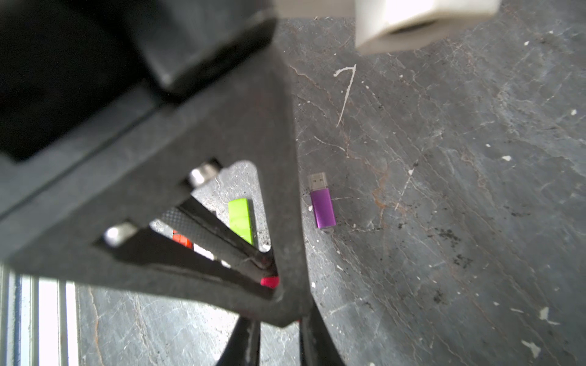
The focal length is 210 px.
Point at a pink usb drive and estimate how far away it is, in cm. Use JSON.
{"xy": [318, 183], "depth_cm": 19.2}
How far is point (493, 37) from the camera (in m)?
0.207
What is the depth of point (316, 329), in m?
0.073
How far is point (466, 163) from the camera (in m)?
0.183
